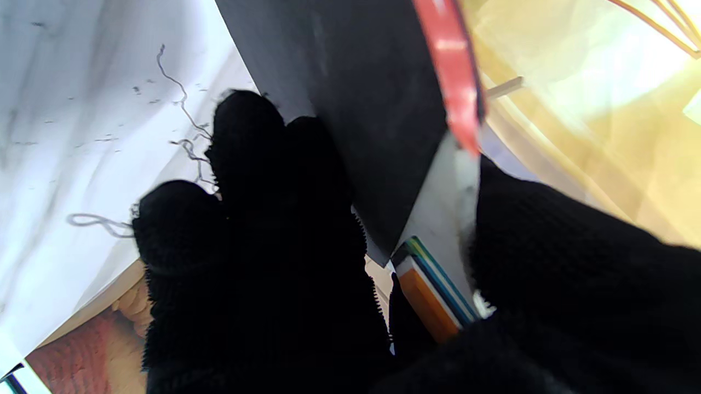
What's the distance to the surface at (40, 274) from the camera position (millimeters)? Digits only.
258
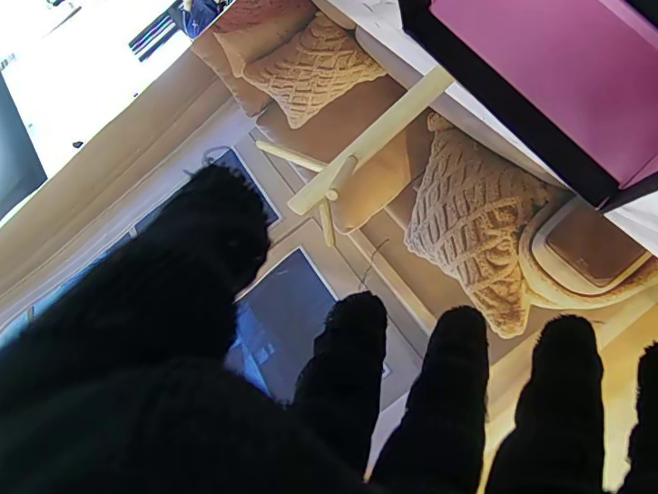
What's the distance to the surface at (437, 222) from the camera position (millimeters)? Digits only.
594
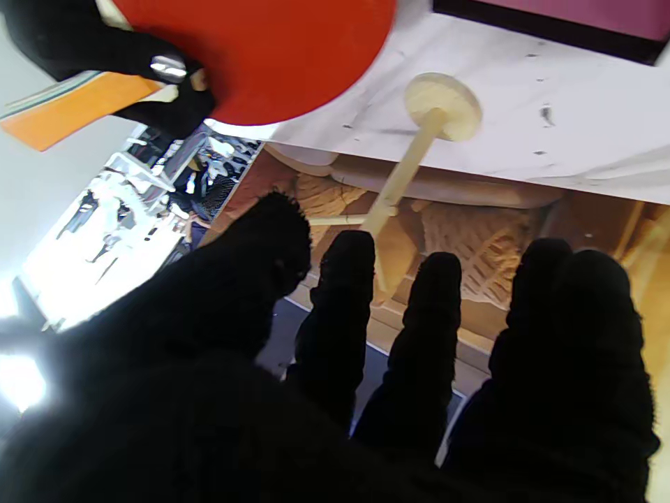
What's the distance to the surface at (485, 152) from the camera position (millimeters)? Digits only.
437
